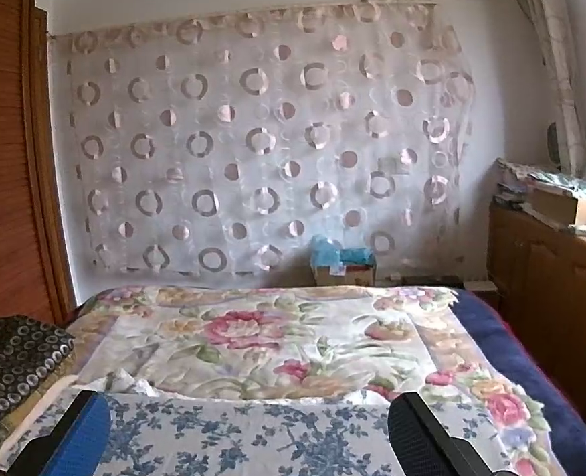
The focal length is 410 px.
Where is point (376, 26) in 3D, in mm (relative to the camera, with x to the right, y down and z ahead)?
(454, -1110, 1955)

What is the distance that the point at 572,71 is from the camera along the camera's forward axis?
5.380ft

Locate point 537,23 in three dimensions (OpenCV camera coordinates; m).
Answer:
(1.310, -1.166, 1.710)

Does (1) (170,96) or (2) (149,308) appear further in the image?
(1) (170,96)

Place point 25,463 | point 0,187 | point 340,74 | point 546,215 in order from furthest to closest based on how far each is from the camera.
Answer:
point 340,74 > point 546,215 > point 0,187 > point 25,463

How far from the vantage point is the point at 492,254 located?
6.929 feet

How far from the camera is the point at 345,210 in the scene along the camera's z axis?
2.139 meters

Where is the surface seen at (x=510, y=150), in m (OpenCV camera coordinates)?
(1.202, -0.509, 2.050)

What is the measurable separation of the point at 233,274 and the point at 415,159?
1.132m

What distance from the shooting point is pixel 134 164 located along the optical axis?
211.8cm

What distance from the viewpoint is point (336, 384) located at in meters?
0.861

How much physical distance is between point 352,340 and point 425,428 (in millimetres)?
1023

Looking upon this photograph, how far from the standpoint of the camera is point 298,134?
6.802ft

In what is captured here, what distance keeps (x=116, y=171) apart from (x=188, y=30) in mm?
868

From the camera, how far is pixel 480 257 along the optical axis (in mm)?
2153

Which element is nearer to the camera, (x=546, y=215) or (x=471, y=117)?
(x=546, y=215)

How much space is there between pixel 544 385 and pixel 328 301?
755 mm

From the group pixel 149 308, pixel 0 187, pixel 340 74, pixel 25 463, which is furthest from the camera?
pixel 340 74

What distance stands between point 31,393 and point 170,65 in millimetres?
1994

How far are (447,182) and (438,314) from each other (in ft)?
3.497

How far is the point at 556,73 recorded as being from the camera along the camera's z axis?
1.676 m

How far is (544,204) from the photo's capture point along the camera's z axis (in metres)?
1.613

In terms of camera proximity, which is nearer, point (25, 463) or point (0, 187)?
point (25, 463)
